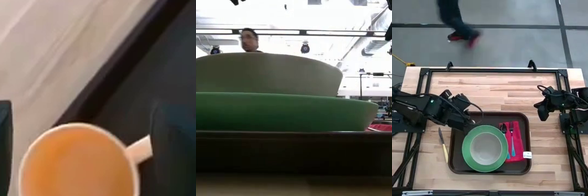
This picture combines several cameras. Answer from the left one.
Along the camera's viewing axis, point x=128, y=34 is 37 cm out.
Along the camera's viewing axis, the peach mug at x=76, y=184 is 31 cm out.
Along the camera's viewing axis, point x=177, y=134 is 9 cm out.
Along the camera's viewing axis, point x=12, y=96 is 40 cm out.
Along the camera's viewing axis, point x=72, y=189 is 31 cm out.
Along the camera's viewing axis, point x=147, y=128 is 38 cm out.
